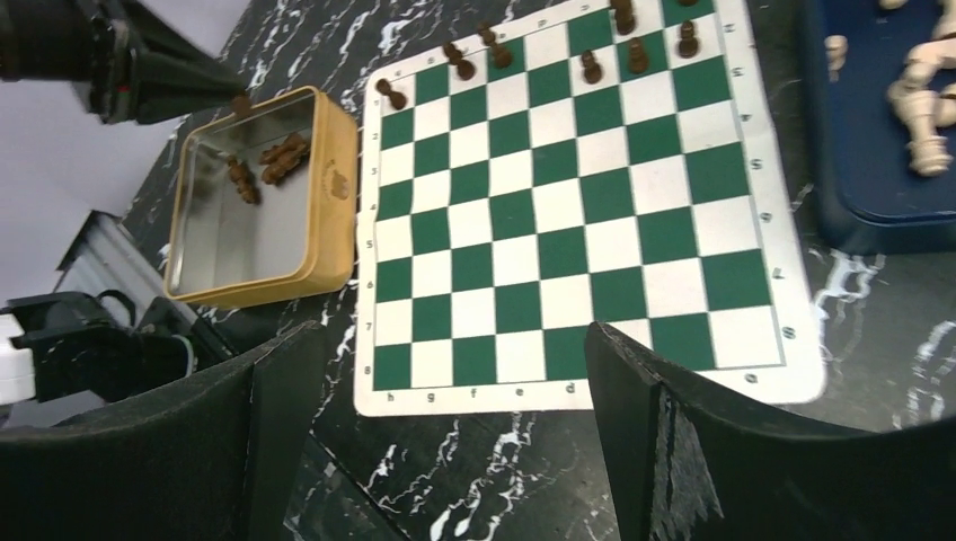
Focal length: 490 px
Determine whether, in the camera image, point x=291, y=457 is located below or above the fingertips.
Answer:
In the camera image, point x=291, y=457 is below the fingertips.
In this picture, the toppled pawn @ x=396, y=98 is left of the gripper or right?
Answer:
It's left for the toppled pawn @ x=396, y=98.
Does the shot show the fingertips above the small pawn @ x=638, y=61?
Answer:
No.
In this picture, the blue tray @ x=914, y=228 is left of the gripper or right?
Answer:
It's right for the blue tray @ x=914, y=228.
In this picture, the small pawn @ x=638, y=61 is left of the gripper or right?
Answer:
It's right for the small pawn @ x=638, y=61.
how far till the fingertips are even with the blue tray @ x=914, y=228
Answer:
87 millimeters ahead.
